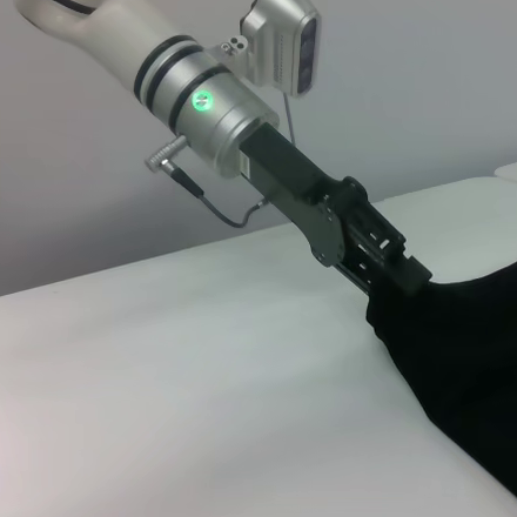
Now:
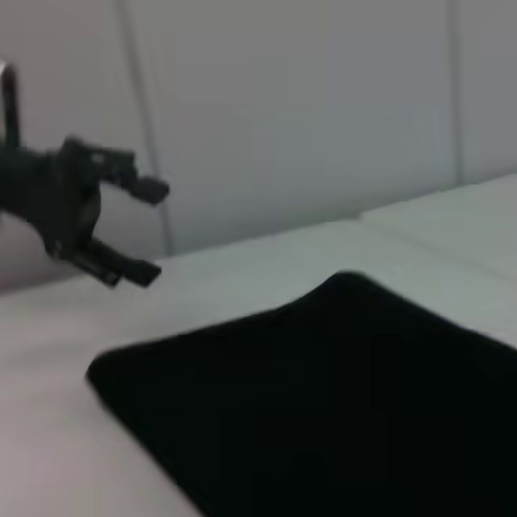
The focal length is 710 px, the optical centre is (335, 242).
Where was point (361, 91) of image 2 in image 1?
[492, 44]
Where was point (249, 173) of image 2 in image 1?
[381, 133]
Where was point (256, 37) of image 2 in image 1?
out of view
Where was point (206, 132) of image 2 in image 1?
[338, 94]
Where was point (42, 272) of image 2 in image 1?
[191, 234]
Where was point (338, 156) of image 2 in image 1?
[469, 113]
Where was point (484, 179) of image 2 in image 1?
out of view
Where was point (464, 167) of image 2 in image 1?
out of view
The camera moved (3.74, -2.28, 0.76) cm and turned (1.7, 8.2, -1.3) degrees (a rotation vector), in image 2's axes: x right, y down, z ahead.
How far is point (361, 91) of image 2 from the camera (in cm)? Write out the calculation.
Match in image 1: (492, 44)
Lens distortion: small
With the camera's turn undone = (492, 44) rotated by (-1.7, -8.2, 1.3) degrees = (391, 73)
Disparity in x = 391 − 361 = 30 px
Pixels from centre = 391 − 335 = 56 px
Depth = (focal length × move right − pixels from centre × move ahead) ÷ disparity = (710 × 3.74 − 56 × 0.76) ÷ 30 = (2655.4 − 42.56) ÷ 30 = 2612.84 ÷ 30 = 87.1 cm
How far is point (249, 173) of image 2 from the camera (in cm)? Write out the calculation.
Match in image 1: (381, 133)
Lens distortion: small
With the camera's turn undone = (381, 133) rotated by (-1.7, -8.2, 1.3) degrees = (281, 154)
Disparity in x = 281 − 249 = 32 px
Pixels from centre = 281 − 335 = -54 px
Depth = (focal length × move right − pixels from centre × move ahead) ÷ disparity = (710 × 3.74 − (-54) × 0.76) ÷ 32 = (2655.4 − (-41.04)) ÷ 32 = 2696.44 ÷ 32 = 84.3 cm
